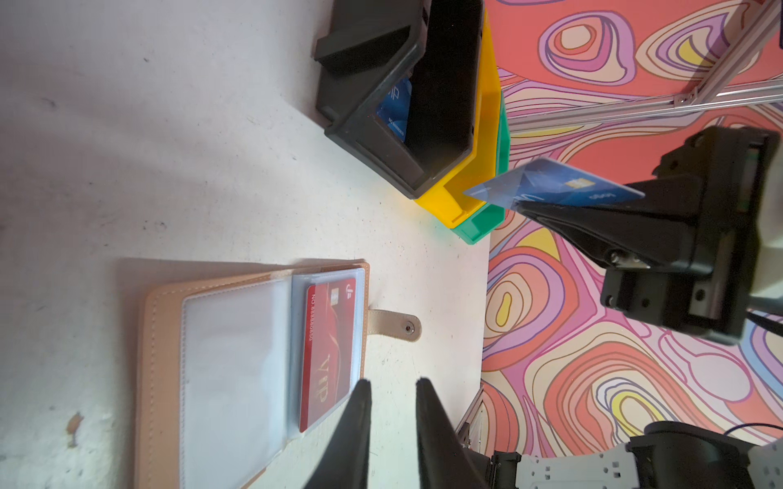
Since the blue card @ x=559, y=186 won't move, the card holder @ x=163, y=360 must go to the right in the image to meet it.
In this shot, the vertical image direction of the card holder @ x=163, y=360 with respect to the blue card @ x=559, y=186 is down.
